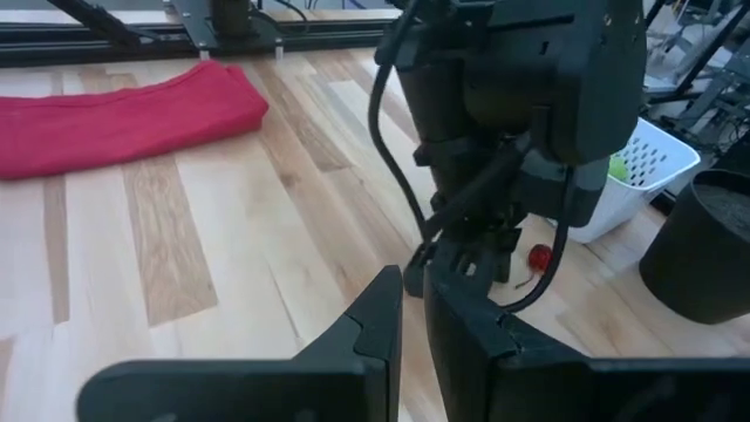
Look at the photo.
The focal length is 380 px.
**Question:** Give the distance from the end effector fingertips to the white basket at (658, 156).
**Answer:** It's 438 mm.

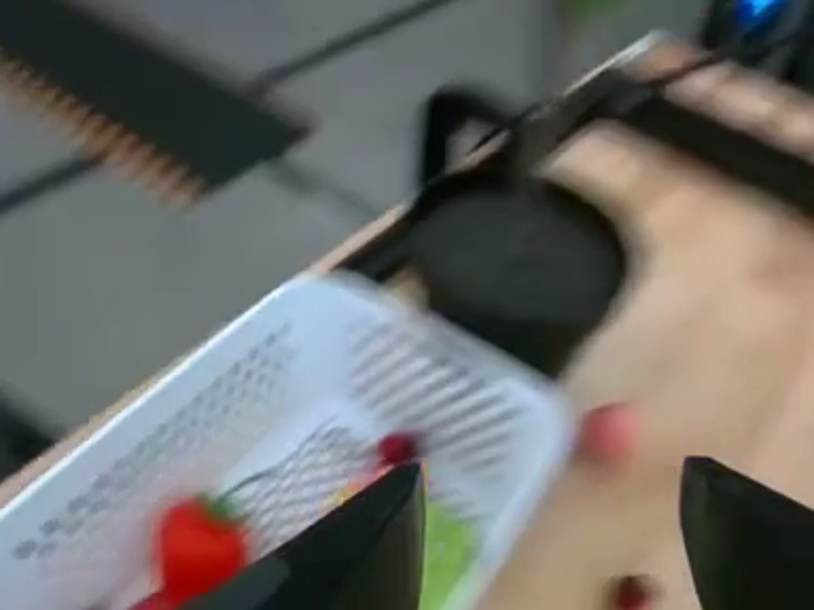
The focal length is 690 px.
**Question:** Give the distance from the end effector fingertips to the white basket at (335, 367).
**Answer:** It's 264 mm.

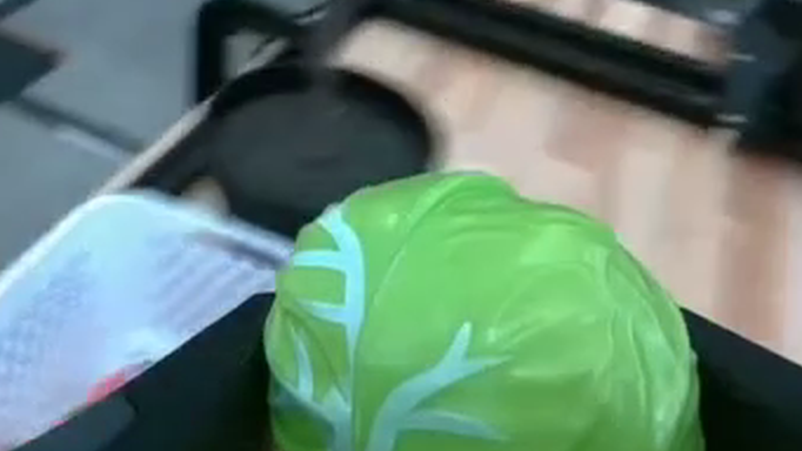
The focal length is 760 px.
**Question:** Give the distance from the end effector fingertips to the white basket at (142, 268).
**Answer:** It's 278 mm.

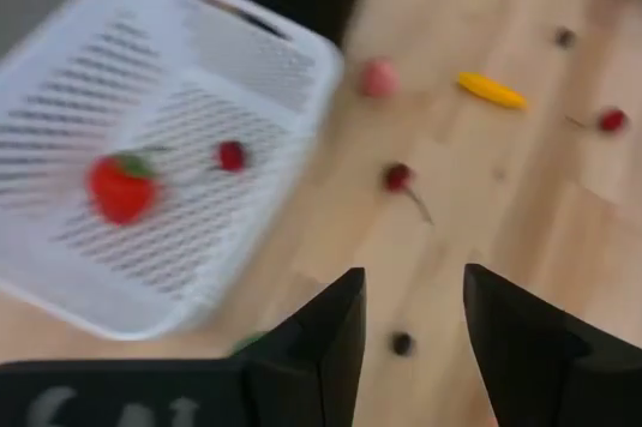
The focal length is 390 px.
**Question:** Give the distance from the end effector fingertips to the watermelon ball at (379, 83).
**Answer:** It's 245 mm.

